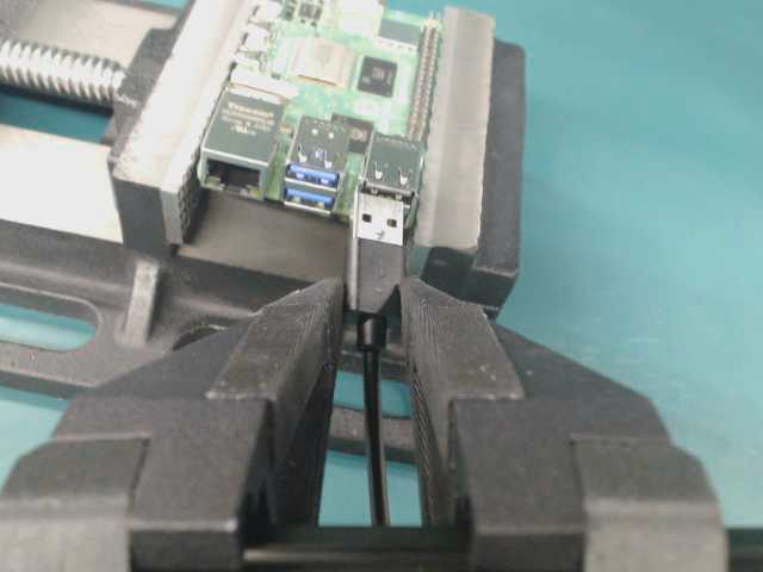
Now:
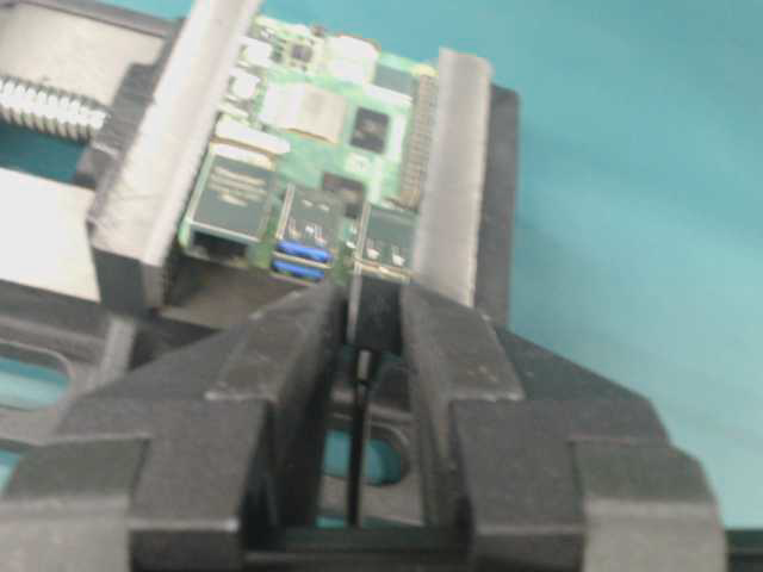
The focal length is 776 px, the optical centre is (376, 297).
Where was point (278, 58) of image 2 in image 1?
[288, 16]
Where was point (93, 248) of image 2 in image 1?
[114, 182]
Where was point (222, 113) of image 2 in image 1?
[235, 64]
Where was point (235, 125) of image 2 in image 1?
[247, 73]
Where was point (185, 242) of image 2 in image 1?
[201, 173]
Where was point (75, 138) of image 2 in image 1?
[99, 100]
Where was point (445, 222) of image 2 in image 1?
[452, 154]
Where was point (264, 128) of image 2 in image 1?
[274, 76]
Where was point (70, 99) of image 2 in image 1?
[94, 62]
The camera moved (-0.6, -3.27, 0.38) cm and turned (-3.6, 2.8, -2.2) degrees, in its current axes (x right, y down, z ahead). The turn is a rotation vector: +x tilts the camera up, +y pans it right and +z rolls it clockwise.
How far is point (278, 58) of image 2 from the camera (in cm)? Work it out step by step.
Match in image 1: (288, 16)
Lens distortion: small
Without the rotation = (288, 16) rotated by (3.6, -2.8, 2.2) degrees = (259, -47)
Disparity in y = -47 − 58 = -105 px
Pixels from centre = -47 − 297 = -344 px
Depth = (focal length × move down − pixels from centre × move ahead) / disparity = (776 × (-3.27) − (-344) × 0.38) / (-105) = (-2537.52 − (-130.72)) / (-105) = -2406.8 / (-105) = 22.9 cm
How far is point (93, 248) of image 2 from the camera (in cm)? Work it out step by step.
Match in image 1: (114, 182)
Lens distortion: small
Without the rotation = (114, 182) rotated by (3.6, -2.8, 2.2) degrees = (73, 118)
Disparity in y = 118 − 248 = -130 px
Pixels from centre = 118 − 297 = -179 px
Depth = (focal length × move down − pixels from centre × move ahead) / disparity = (776 × (-3.27) − (-179) × 0.38) / (-130) = (-2537.52 − (-68.02)) / (-130) = -2469.5 / (-130) = 19.0 cm
